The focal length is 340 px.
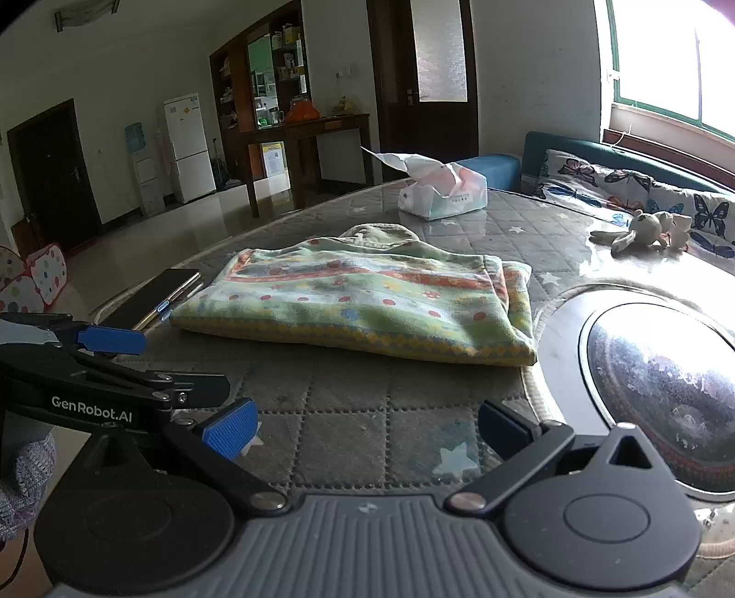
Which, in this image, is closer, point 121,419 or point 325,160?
point 121,419

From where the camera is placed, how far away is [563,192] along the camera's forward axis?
1.33 m

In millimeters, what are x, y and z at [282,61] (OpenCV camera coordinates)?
(-907, -2743, 2810)

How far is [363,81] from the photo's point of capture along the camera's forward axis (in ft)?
7.26

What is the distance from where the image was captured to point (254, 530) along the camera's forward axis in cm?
4.7

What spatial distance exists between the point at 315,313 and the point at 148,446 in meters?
0.19

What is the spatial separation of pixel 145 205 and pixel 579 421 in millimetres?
4851

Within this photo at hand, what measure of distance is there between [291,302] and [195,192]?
4.44 metres

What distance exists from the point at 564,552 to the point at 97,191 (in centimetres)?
508.2

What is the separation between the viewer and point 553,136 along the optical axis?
4.673 feet

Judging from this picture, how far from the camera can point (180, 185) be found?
363.0 cm

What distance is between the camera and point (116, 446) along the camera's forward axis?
2.58 inches

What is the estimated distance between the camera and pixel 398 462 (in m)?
0.18

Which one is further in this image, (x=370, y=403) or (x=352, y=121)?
(x=352, y=121)

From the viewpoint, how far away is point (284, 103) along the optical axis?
3.02 metres

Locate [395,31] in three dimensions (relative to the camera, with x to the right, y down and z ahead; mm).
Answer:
(225, -2247, 1971)

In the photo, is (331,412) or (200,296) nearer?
(331,412)
